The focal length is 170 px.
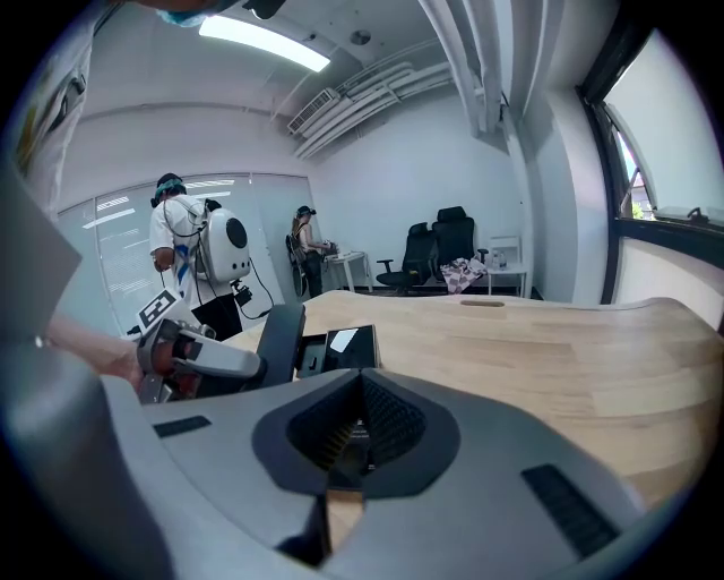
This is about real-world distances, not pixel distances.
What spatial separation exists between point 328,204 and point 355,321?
10.249ft

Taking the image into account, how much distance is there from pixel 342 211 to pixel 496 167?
2.427 meters

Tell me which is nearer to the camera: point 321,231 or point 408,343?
point 408,343

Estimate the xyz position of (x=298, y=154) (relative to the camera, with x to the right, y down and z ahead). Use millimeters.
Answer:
(-1151, -2367, 2539)

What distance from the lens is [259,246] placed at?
2.355 metres

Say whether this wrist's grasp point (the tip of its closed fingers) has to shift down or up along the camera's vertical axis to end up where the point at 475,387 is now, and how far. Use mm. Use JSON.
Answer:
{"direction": "down", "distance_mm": 89}

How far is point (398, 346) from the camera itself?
33.4 centimetres

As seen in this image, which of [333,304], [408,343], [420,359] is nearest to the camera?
[420,359]

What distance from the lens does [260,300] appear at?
238.7cm

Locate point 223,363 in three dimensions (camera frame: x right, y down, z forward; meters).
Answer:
(-0.127, 0.070, 0.124)

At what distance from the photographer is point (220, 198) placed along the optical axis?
184.7 centimetres

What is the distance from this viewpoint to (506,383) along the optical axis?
0.587ft

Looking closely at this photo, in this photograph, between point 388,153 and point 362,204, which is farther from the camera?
point 362,204

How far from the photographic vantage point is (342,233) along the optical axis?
308.6 cm

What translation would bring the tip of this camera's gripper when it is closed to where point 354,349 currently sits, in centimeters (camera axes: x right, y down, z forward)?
(-0.2, 2.6, 10.1)

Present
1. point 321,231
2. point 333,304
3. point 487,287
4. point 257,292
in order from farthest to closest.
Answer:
point 321,231 → point 257,292 → point 487,287 → point 333,304

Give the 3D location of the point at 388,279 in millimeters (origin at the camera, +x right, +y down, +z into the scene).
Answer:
(325, -84, 2074)

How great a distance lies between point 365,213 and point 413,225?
87.5cm

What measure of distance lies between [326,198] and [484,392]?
3504mm

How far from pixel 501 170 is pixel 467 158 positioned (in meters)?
0.436

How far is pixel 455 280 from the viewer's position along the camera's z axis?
1.619 m

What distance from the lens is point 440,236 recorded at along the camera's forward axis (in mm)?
1999

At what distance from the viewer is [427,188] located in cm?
203.9

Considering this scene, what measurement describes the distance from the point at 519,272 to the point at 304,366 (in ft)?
6.495

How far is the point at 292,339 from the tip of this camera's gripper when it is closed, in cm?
9.9

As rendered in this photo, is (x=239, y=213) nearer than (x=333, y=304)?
No

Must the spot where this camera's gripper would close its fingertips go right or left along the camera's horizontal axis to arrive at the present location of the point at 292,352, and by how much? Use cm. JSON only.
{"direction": "left", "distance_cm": 6.5}
